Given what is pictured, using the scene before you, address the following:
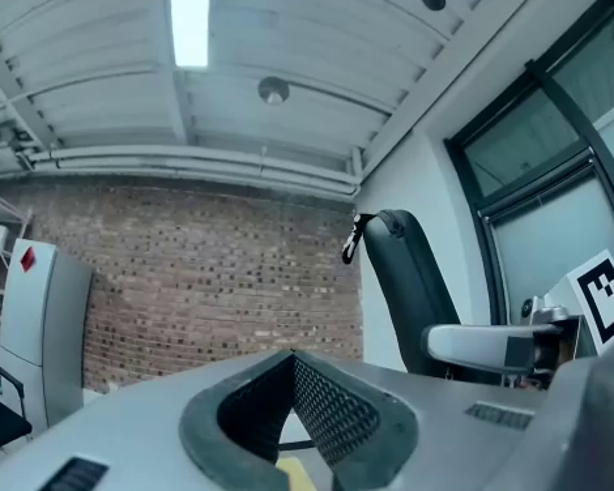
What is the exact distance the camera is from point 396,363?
135.0cm

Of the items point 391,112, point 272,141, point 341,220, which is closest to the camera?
point 391,112

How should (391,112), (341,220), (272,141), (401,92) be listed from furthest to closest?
(341,220)
(272,141)
(391,112)
(401,92)

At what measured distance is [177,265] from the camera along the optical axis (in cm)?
148.5

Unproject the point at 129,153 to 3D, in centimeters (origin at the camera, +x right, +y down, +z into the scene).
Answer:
(-153.3, -83.6, 126.4)

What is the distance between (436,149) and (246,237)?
5.758ft

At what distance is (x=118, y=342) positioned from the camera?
110.7 cm

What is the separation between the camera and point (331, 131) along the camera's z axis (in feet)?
5.717

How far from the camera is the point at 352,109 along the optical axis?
150.6 cm

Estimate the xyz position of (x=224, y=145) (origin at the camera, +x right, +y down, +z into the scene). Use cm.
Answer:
(-83.3, -103.7, 180.5)

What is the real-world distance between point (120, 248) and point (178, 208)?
2.169 feet

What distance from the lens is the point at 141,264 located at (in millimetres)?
1378

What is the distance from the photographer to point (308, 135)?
70.12 inches

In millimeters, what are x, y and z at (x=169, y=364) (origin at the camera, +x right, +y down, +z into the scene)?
(-1091, 964, 1211)

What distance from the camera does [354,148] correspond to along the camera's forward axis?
1.928 m

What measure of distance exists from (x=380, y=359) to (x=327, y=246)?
3.871ft

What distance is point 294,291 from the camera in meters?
1.756

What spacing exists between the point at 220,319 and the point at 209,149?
1437mm

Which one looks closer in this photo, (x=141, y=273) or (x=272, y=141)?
(x=141, y=273)

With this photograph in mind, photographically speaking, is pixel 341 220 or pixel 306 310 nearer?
pixel 306 310

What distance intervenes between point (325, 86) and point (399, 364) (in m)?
2.227

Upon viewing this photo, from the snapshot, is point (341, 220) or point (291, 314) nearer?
point (291, 314)

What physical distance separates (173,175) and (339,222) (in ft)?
5.948
